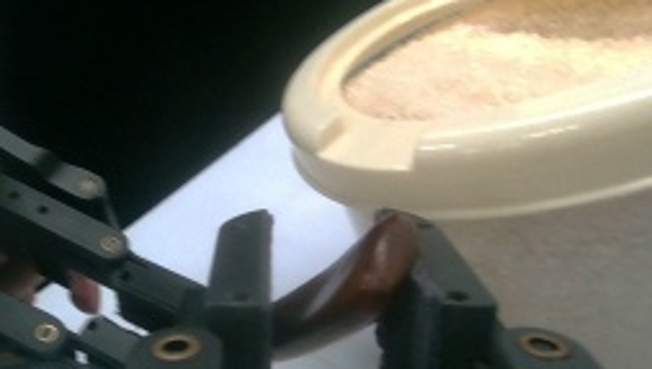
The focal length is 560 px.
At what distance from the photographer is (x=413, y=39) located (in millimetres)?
284

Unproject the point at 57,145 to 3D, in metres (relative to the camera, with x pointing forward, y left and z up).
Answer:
(1.111, 0.550, 0.080)

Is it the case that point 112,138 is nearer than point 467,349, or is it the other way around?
point 467,349

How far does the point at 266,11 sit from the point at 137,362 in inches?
56.49

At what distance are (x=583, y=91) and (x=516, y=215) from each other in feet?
0.12

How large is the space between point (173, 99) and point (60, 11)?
0.30 m

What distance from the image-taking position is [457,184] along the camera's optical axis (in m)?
0.16

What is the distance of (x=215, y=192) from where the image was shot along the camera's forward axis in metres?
0.55

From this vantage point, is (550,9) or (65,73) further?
(65,73)

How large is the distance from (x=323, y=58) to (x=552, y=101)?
0.13 m

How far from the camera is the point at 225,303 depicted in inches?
2.82

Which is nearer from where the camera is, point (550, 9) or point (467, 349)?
point (467, 349)

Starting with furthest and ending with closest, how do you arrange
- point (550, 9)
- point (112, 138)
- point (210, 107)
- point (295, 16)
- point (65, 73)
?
1. point (295, 16)
2. point (210, 107)
3. point (112, 138)
4. point (65, 73)
5. point (550, 9)

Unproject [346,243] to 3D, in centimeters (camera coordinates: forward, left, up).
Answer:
(40.5, -1.4, -4.3)

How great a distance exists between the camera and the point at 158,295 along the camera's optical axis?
5.95 inches

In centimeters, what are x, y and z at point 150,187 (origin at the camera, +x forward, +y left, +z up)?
(126.6, 40.5, -0.6)

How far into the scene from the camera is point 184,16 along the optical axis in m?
1.26

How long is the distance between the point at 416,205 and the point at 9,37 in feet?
3.54

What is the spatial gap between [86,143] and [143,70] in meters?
0.20

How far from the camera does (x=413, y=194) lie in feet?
0.56

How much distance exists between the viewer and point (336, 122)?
203mm

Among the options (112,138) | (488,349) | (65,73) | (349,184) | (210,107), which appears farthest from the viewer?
(210,107)

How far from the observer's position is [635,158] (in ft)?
0.49
